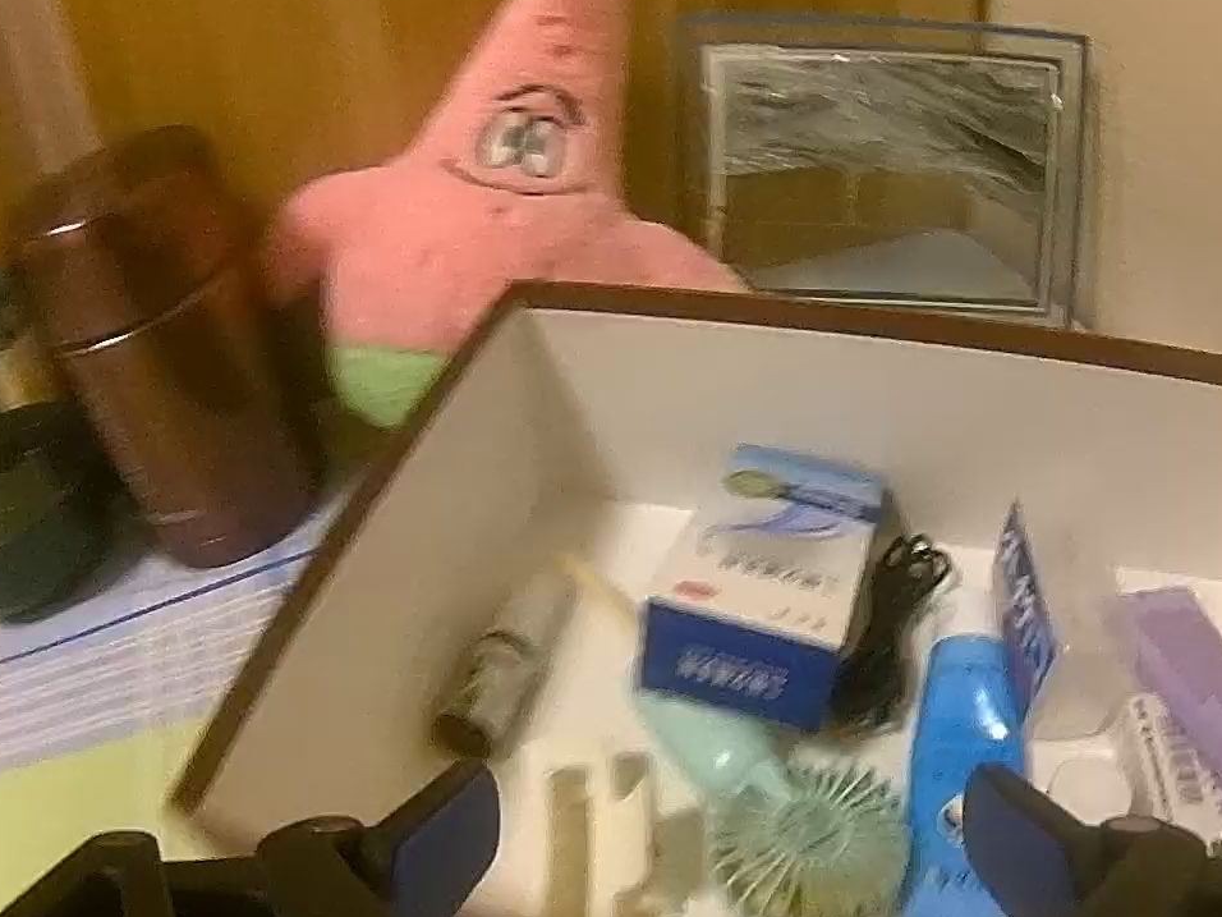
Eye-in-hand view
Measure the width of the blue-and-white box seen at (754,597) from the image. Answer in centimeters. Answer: 6.4 cm
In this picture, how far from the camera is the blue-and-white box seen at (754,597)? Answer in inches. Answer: 12.0 in
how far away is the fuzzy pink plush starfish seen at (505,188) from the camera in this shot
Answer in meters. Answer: 0.379 m
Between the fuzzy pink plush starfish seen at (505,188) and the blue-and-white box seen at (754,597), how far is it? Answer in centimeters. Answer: 21.1 cm
